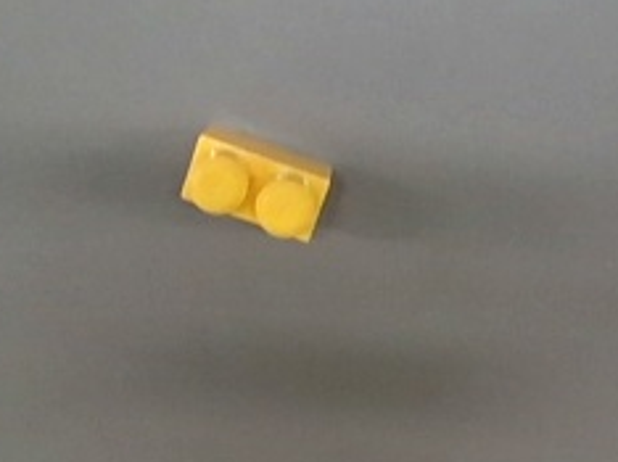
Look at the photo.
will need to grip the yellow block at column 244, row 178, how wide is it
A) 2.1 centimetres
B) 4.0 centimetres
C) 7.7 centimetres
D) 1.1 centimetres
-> B
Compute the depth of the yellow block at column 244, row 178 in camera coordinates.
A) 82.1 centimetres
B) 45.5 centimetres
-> B
